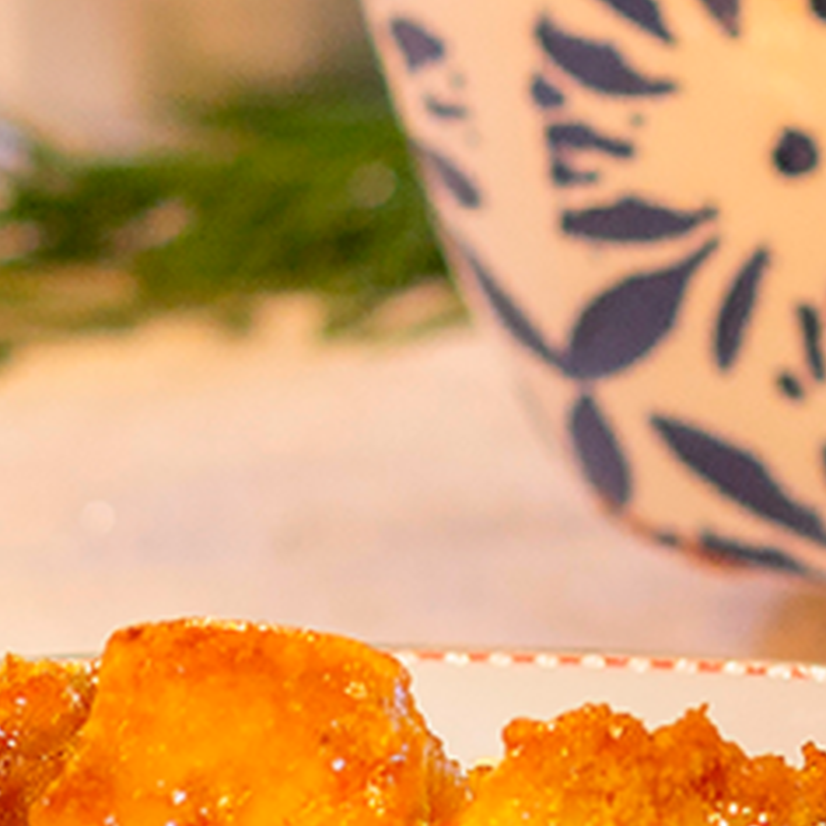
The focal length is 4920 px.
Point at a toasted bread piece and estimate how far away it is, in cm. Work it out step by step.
Location: (239, 792)
Opposite edges: (33, 820), (446, 768)
Size in pixels = √((446 − 33)² + (820 − 768)²) = 416 px
Physical size ≈ 2.8 cm
Depth = focal length × physical size / size in pixels = 4920 × 2.8 / 416 = 33.1 cm
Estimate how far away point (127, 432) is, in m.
0.62
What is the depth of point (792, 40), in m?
0.45
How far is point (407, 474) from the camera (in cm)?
60.8
